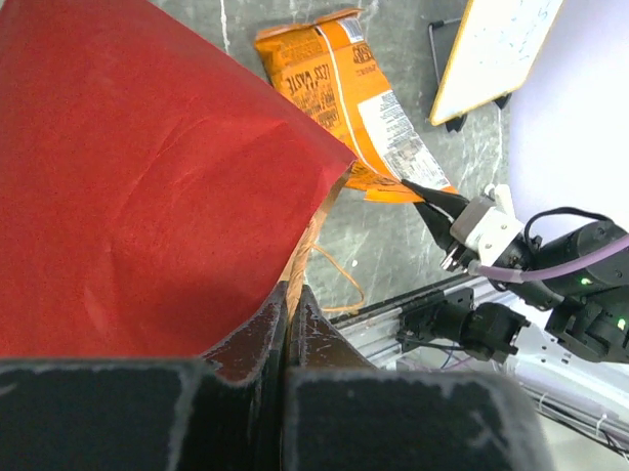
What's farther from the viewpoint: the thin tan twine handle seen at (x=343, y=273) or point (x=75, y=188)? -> the thin tan twine handle seen at (x=343, y=273)
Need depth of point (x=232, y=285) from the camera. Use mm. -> 152 millimeters
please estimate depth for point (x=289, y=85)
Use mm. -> 461 millimeters
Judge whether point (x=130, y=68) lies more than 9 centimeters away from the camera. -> yes
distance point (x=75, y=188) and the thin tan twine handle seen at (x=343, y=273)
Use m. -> 0.448 meters
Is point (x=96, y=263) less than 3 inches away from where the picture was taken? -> no
